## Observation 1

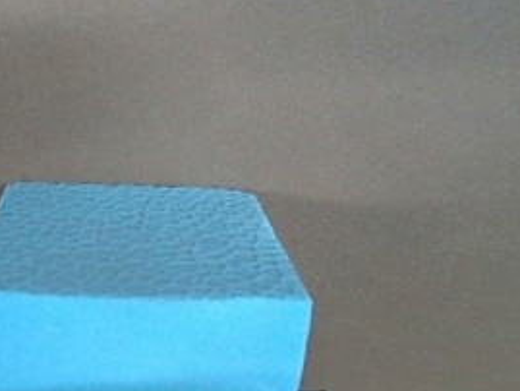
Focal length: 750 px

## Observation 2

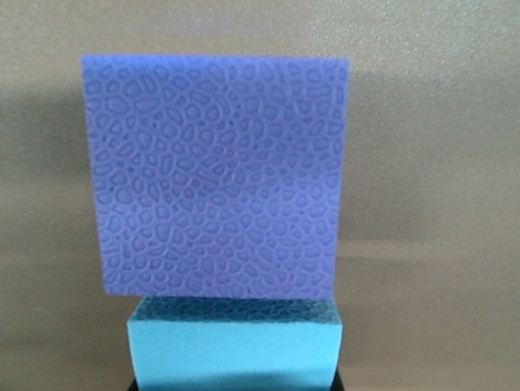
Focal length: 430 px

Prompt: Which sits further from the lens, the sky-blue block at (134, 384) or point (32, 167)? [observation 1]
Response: point (32, 167)

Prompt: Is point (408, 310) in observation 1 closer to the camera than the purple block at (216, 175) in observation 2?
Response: no

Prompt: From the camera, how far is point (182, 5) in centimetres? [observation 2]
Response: 14.7

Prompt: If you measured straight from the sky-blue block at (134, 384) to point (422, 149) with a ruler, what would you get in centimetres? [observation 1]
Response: 9.4

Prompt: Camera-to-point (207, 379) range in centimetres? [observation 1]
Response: 12.9

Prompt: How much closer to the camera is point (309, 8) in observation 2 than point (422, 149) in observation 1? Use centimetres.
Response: 4.0

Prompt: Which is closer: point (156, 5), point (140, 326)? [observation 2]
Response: point (140, 326)

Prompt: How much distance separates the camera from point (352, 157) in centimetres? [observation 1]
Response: 18.4

